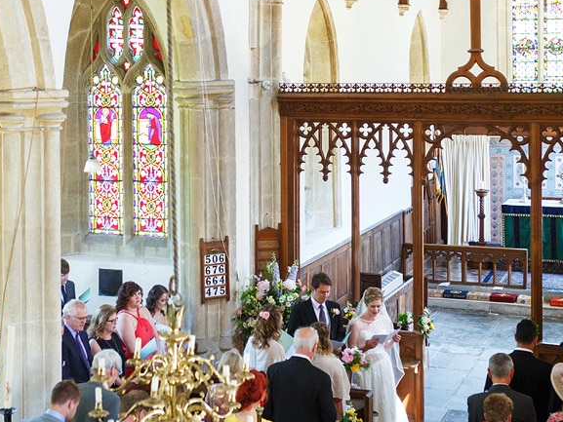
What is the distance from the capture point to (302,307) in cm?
805

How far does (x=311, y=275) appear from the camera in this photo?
11.7 meters

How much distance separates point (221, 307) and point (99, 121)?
294 cm

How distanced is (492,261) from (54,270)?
29.9ft

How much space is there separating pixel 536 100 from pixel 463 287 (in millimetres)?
5482

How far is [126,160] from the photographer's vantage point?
36.9 ft

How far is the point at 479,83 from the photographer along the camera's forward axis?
8904mm

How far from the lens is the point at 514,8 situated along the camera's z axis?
1722cm

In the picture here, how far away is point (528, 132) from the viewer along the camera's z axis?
9.06 meters

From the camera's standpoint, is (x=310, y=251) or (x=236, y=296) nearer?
(x=236, y=296)

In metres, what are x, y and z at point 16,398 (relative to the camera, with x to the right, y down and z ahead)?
(-1.63, 1.15, 6.55)

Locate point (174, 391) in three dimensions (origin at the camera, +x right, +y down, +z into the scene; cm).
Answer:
(-33, 56, 335)

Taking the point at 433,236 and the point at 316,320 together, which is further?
the point at 433,236

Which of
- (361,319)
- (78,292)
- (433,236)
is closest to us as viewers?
(361,319)

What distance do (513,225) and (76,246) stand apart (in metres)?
7.79

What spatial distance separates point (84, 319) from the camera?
7383mm

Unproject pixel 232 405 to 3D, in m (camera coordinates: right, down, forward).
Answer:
(-0.16, 0.64, 3.57)

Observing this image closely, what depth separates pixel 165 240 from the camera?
436 inches

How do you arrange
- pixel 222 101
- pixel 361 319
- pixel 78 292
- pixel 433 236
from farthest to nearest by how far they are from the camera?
pixel 433 236 > pixel 78 292 > pixel 222 101 > pixel 361 319

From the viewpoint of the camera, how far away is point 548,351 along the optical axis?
8.32 m

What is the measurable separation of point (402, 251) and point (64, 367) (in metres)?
8.45

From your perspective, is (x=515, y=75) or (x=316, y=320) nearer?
(x=316, y=320)

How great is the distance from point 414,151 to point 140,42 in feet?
10.9
